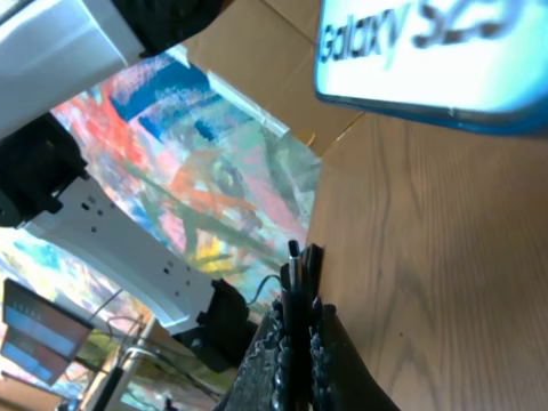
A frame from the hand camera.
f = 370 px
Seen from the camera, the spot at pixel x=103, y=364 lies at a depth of 189.8 cm.
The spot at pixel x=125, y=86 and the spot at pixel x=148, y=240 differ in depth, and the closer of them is the spot at pixel x=148, y=240.
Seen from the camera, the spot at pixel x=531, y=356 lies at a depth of 25.4 cm.
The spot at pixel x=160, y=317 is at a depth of 41.4 cm.
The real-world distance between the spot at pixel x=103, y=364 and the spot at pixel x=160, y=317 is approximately 179.1 cm.
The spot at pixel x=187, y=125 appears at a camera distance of 97.2 cm.
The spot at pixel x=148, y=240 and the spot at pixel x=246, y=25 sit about 54.4 cm from each other.
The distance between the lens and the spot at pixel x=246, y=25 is 75.4 cm.
